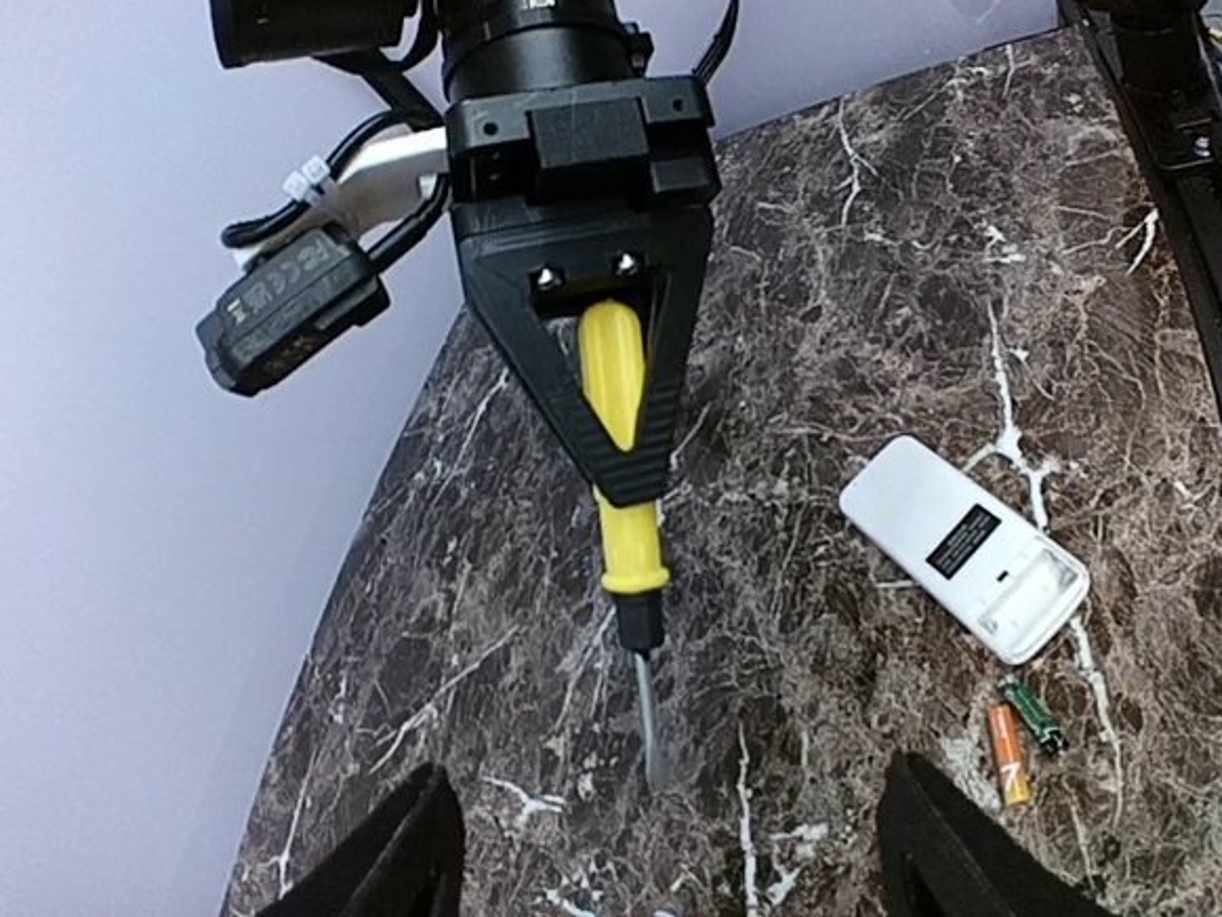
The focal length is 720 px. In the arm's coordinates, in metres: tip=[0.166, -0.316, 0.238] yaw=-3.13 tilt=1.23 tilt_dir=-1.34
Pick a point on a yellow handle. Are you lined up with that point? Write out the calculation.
Yellow handle: at (611, 327)
Spot straight below the gripper: (974, 867)
Gap right in the picture ~ -0.022 m
Gap up in the picture ~ 0.123 m
Picture right, in the arm's axes = (cos(yaw), sin(yaw)) = (cos(-3.13), sin(-3.13)) = (-1.000, -0.012)
Picture up, in the arm's axes = (-sin(yaw), cos(yaw)) = (0.012, -1.000)
Move = gap right * picture right + gap up * picture up = -0.022 * (-1.000, -0.012) + 0.123 * (0.012, -1.000) = (0.023, -0.123) m
Goal = tip + move = (0.166, -0.316) + (0.023, -0.123) = (0.189, -0.439) m
Length of the move = sqrt(0.023**2 + (-0.123)**2) = 0.125 m
Lined up (within 0.02 m)? 0.125 >= 0.02, so no
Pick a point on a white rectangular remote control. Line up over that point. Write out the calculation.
White rectangular remote control: at (1006, 581)
Spot straight below the gripper: (974, 867)
Gap right in the picture ~ 0.042 m
Gap up in the picture ~ 0.116 m
Picture right, in the arm's axes = (cos(yaw), sin(yaw)) = (cos(-3.13), sin(-3.13)) = (-1.000, -0.012)
Picture up, in the arm's axes = (-sin(yaw), cos(yaw)) = (0.012, -1.000)
Move = gap right * picture right + gap up * picture up = 0.042 * (-1.000, -0.012) + 0.116 * (0.012, -1.000) = (-0.041, -0.117) m
Goal = tip + move = (0.166, -0.316) + (-0.041, -0.117) = (0.125, -0.433) m
Length of the move = sqrt((-0.041)**2 + (-0.117)**2) = 0.124 m
Lined up before the move (within 0.02 m)? 0.124 >= 0.02, so no
